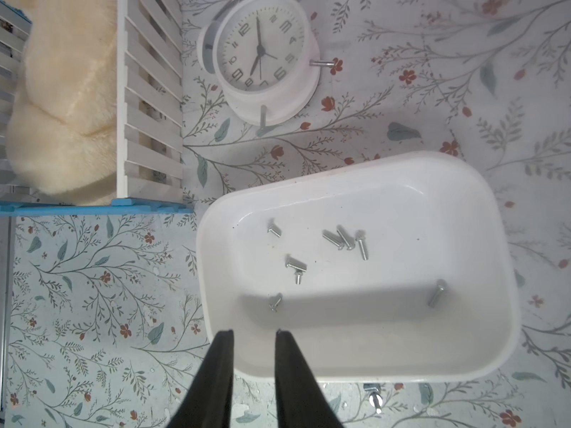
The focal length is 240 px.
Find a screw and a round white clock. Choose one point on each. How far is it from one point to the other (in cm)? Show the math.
Screw: pixel (345, 235), depth ≈ 25.9 cm
Round white clock: pixel (259, 49), depth ≈ 24.6 cm
Gap across the image ≈ 20.2 cm
Depth gap = 25.9 - 24.6 = 1.3 cm
Straight-line distance = √(gap across the image² + depth gap²) = √(20.2² + 1.3²) = 20.2 cm
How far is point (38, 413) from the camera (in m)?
0.377
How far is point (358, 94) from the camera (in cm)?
26.3
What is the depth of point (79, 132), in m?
0.247
